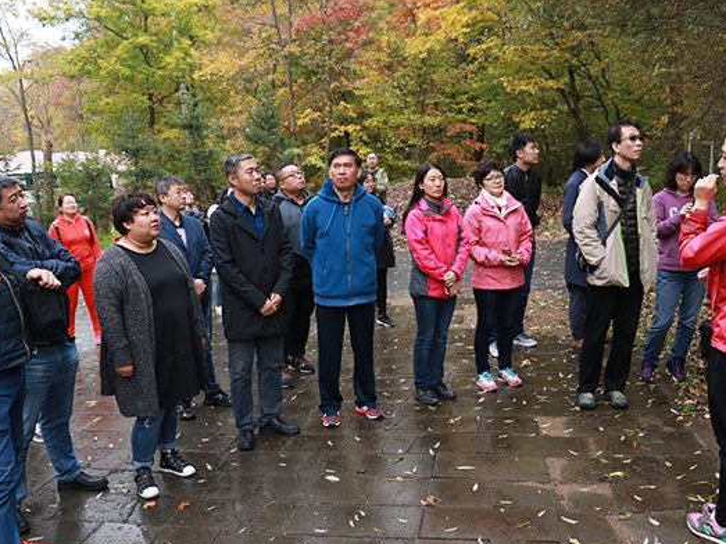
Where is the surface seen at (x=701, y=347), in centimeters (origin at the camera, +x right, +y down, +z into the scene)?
(197, 44, 295)

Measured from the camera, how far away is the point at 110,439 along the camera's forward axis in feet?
14.5

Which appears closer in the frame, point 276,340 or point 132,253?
point 132,253

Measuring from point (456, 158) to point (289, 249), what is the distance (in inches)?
595

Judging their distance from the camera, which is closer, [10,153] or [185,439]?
[185,439]

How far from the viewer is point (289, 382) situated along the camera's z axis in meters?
5.35

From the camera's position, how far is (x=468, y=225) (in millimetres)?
4851

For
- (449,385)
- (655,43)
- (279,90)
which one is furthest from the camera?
(279,90)

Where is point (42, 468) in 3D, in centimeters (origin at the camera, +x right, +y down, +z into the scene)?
(-241, 148, 400)

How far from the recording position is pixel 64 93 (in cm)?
2983

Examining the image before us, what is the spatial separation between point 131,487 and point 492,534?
2.44m

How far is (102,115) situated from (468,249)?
71.6 ft

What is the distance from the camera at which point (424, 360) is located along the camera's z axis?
15.3 feet

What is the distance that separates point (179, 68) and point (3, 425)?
1937cm

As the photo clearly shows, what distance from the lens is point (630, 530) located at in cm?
277

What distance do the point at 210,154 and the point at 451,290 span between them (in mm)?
14552

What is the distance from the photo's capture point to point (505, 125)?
1818 cm

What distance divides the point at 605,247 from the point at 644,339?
2.48 metres

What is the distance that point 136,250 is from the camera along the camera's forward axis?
11.4ft

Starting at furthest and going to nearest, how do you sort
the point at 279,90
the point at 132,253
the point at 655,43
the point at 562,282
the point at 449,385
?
the point at 279,90, the point at 562,282, the point at 655,43, the point at 449,385, the point at 132,253

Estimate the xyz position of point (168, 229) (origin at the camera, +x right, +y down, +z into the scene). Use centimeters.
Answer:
(-177, -39, 482)

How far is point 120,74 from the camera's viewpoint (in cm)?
1883

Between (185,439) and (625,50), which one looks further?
(625,50)
